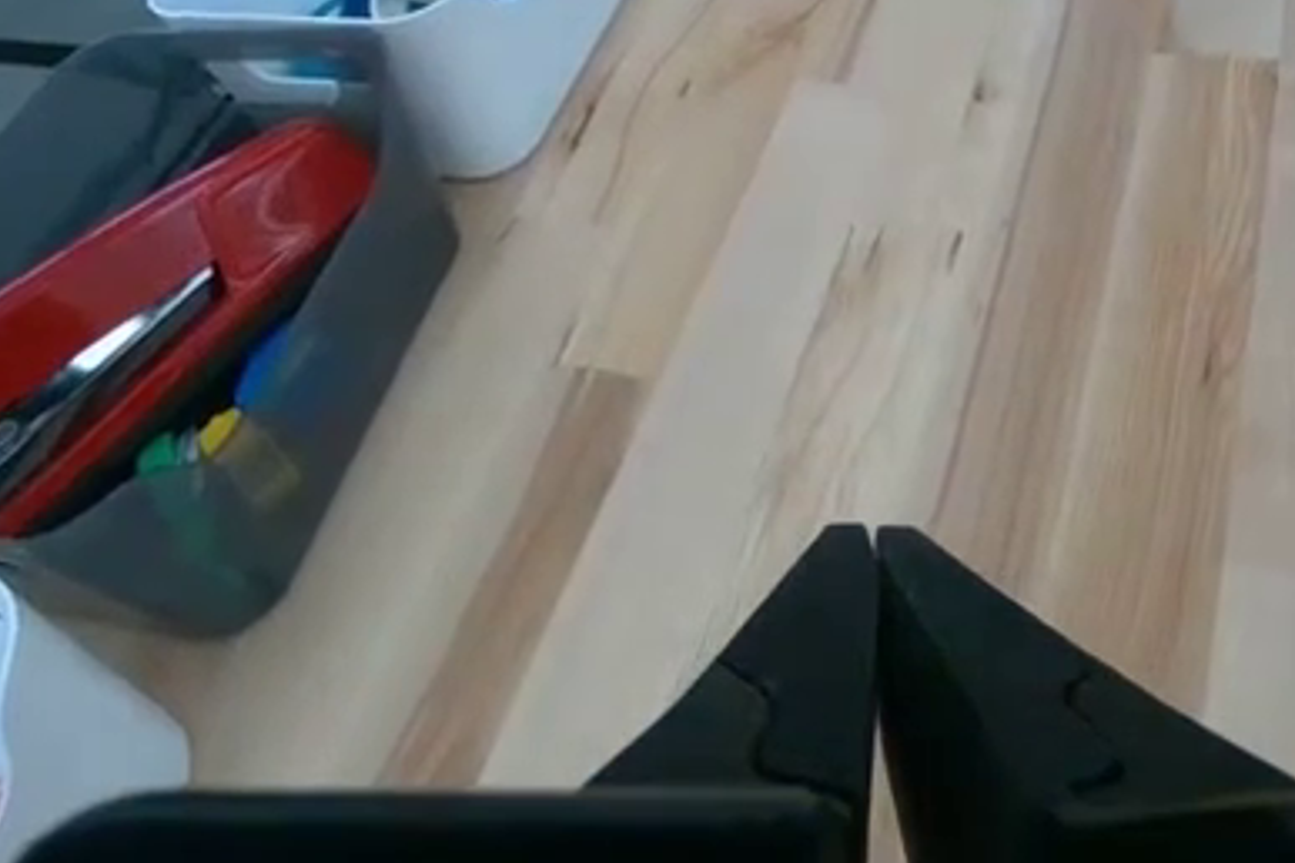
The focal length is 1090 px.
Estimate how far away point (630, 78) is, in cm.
44.9
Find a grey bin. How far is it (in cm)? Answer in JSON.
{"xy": [172, 556], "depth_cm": 28.6}
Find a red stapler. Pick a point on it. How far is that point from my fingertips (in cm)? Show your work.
Where the fingertips would meet: pixel (877, 571), depth ≈ 11.0 cm
Red stapler: pixel (28, 393), depth ≈ 33.6 cm
Ahead = object depth - fingertip depth = 33.6 - 11.0 = 22.6 cm
Right of the fingertips ≈ -24.4 cm
Down from the fingertips ≈ -1.6 cm
Straight-line distance = √(ahead² + right² + down²) = √(22.6² + (-24.4)² + (-1.6)²) = 33.3 cm
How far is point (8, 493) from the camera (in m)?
0.332
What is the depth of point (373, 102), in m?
0.378
